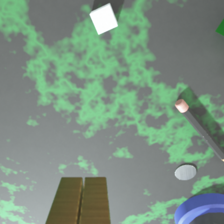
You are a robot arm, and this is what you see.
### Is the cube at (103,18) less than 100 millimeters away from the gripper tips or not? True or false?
False.

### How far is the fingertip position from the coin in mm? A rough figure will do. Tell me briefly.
roughly 229 millimeters

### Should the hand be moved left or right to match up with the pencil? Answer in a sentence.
I'm going with right.

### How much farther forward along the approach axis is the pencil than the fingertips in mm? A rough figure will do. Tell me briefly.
Approx. 143 millimeters.

